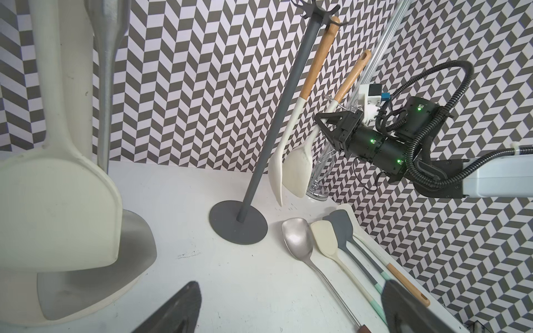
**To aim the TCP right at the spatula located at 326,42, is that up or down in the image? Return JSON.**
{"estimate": "up"}

